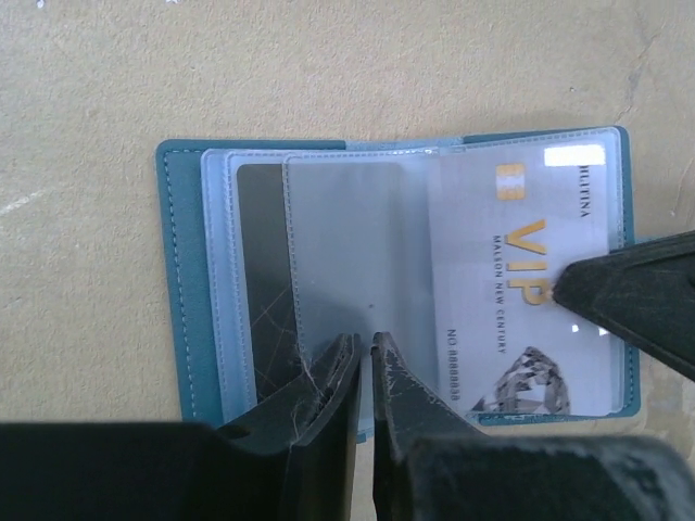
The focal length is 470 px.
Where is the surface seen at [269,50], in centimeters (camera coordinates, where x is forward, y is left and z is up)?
(15.1, 2.4, 6.7)

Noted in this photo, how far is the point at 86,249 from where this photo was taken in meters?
0.138

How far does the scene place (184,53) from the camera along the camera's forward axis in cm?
14.4

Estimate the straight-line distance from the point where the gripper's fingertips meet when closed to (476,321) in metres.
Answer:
0.037

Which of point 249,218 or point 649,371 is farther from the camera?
point 649,371

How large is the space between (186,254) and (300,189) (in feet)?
0.129

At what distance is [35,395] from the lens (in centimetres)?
13.6

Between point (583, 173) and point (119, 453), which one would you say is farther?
point (583, 173)

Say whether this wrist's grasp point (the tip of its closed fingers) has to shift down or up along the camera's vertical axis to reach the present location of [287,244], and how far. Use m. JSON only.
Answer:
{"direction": "up", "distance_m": 0.031}

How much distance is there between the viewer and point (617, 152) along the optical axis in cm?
13.9

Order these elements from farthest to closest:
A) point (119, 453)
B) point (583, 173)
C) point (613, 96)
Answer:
point (613, 96) > point (583, 173) > point (119, 453)

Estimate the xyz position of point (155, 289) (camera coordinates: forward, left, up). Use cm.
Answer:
(14.4, 5.7, -0.9)

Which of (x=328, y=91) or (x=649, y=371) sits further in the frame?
(x=649, y=371)

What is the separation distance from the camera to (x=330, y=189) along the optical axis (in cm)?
15.2

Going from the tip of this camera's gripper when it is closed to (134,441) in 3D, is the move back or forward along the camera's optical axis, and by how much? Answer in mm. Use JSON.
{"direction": "back", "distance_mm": 114}

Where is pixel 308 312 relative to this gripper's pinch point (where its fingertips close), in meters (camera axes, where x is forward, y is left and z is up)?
(0.002, 0.018, 0.010)

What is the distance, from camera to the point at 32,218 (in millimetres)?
134

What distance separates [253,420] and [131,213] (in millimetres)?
87

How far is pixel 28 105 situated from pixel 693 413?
11.67 inches

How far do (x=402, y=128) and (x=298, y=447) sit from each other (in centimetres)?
12.9

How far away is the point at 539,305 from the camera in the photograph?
0.473ft

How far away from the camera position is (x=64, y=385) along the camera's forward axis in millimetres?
138

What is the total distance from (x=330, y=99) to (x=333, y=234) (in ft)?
0.152

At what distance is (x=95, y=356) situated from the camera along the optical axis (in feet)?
0.459

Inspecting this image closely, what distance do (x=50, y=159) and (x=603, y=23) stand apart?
213mm

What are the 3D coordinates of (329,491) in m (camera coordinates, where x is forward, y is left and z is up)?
(0.083, 0.003, -0.041)

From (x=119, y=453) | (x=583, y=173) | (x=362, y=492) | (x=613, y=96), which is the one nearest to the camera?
(x=119, y=453)
